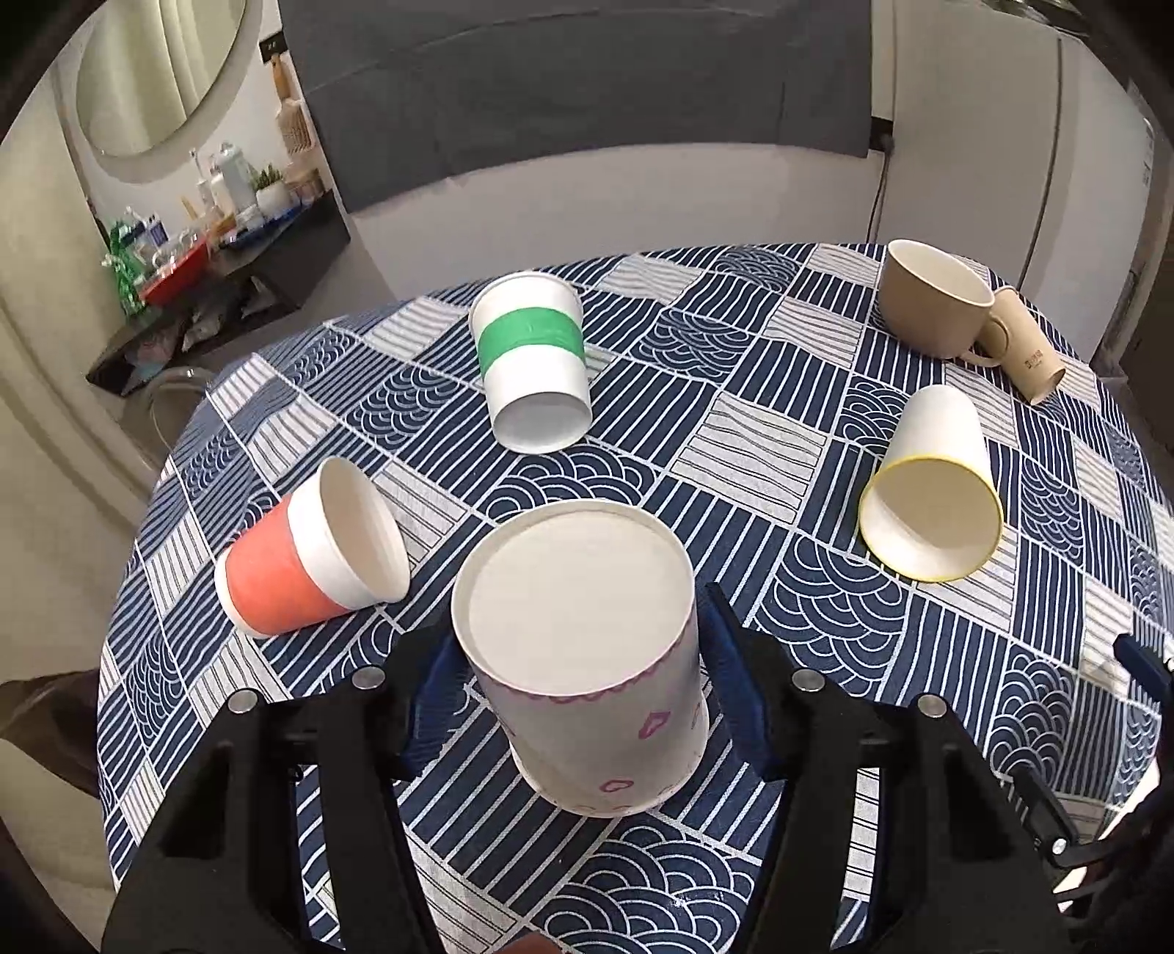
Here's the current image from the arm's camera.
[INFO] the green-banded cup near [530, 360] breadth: 5.8 centimeters
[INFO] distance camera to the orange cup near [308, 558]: 15.9 centimeters
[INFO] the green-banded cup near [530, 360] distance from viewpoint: 22.1 centimeters
